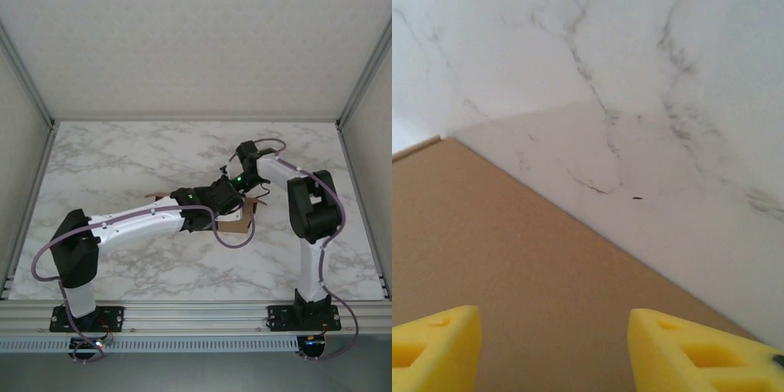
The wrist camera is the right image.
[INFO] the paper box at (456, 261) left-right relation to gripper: Left
